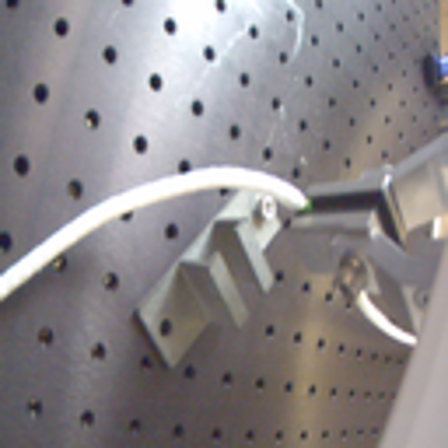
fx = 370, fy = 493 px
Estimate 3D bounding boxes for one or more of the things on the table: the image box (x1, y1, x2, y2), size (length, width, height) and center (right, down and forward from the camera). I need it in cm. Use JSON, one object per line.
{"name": "gray metal bracket", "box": [136, 192, 280, 368], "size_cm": [8.4, 3.1, 2.8], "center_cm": [0.1, 1.7, 17.8]}

